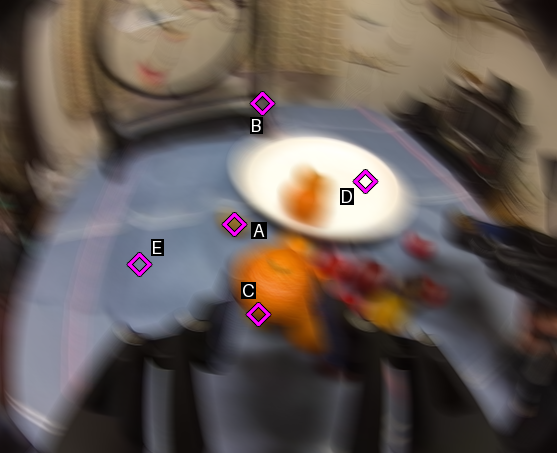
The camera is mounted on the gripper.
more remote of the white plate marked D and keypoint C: white plate marked D
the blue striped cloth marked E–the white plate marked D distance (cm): 35.3
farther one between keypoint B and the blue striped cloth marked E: keypoint B
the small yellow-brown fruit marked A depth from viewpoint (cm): 24.1
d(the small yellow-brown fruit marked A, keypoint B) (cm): 29.4
